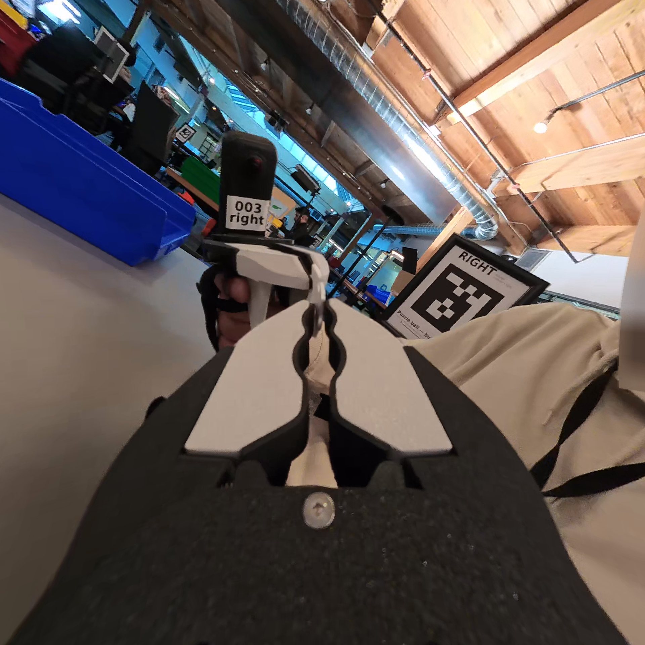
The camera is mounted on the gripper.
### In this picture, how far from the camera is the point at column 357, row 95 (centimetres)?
359.8 cm.

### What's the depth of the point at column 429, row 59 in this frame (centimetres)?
Approximately 321.7 cm.

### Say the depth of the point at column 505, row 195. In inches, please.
146.2 in, roughly.

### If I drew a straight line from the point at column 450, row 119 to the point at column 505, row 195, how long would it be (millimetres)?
Roughly 1279 mm.

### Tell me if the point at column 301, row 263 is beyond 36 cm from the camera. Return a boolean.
False

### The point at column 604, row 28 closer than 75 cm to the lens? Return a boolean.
False

